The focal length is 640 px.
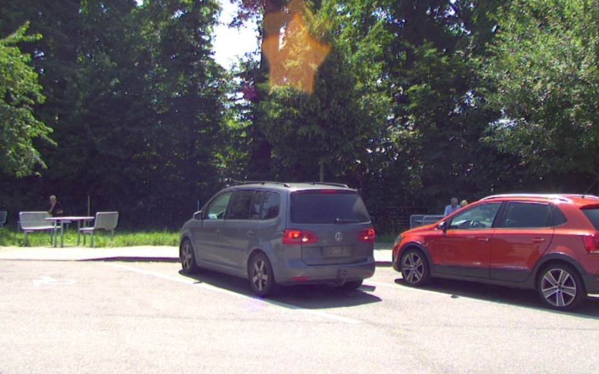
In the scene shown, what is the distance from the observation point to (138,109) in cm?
2735

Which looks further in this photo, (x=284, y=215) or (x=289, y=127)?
(x=289, y=127)

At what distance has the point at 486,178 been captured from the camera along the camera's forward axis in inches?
960

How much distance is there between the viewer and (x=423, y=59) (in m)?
25.6

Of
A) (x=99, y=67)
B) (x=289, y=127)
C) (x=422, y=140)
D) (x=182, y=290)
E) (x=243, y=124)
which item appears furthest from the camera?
(x=243, y=124)

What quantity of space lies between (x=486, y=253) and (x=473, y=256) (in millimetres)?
220

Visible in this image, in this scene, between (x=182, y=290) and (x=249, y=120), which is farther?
(x=249, y=120)

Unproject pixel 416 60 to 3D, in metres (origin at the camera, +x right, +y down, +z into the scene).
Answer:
(5.57, -5.90, 31.41)

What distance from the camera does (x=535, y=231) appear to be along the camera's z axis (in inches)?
350

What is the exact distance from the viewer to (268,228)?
9039 millimetres

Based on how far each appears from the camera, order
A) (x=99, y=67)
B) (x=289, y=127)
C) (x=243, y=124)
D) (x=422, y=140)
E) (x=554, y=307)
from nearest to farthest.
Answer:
1. (x=554, y=307)
2. (x=289, y=127)
3. (x=422, y=140)
4. (x=99, y=67)
5. (x=243, y=124)

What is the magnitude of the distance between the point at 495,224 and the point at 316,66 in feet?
30.5

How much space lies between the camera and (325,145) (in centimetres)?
1866

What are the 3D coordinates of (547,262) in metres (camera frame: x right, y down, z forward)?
(3.35, 0.99, 8.95)

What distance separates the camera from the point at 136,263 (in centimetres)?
1252

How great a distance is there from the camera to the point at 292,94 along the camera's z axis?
726 inches

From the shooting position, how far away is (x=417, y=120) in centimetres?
2766

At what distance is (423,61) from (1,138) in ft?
52.1

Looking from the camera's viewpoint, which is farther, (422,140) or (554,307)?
(422,140)

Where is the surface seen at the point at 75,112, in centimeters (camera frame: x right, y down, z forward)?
(-887, -284, 2455)

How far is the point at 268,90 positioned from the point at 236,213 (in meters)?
9.27

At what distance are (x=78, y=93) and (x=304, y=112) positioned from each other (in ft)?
39.7

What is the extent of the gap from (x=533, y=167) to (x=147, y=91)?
15.7 metres
